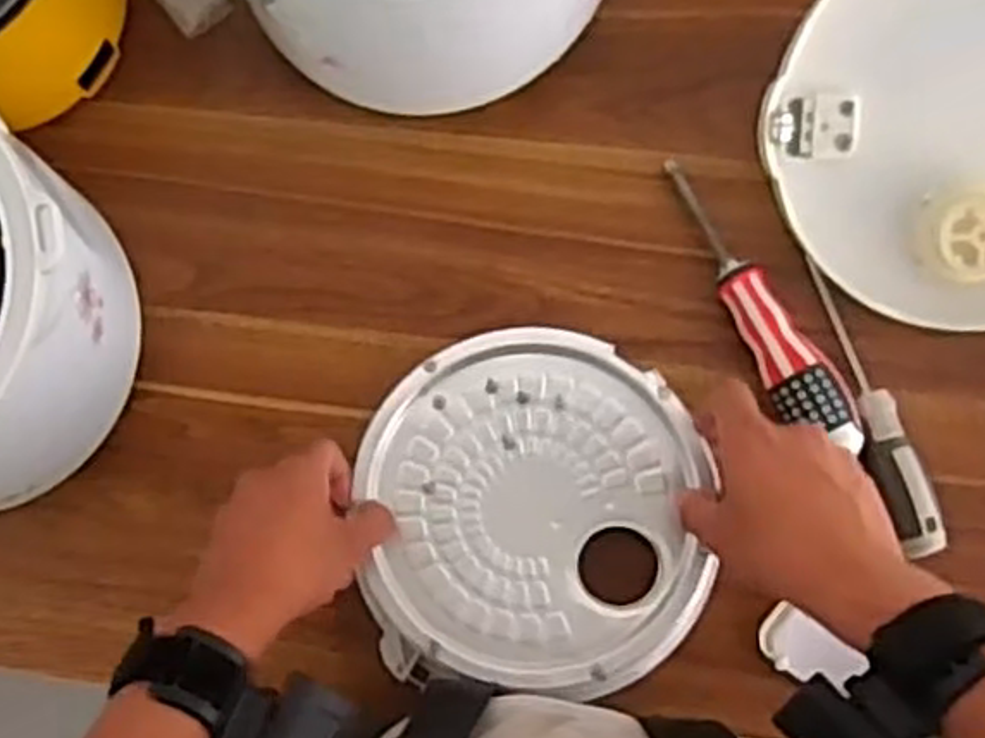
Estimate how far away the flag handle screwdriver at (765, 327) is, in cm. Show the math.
Edges: (665, 164), (860, 456)
Physical span across the line of sight ≈ 18.5 cm
Span in pixels = sqrt((860 - 665)^2 + (456 - 164)^2) = 351 px
Focal length ≈ 1150 px
Depth = focal length * physical span / span in pixels = 1150 * 18.5 / 351 = 60.6 cm
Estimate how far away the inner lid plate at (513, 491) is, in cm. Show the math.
Edges: (536, 327), (534, 694)
Physical span across the line of sight ≈ 19.6 cm
Span in pixels = sqrt((536 - 534)^2 + (694 - 327)^2) = 367 px
Depth = focal length * physical span / span in pixels = 1150 * 19.6 / 367 = 61.4 cm
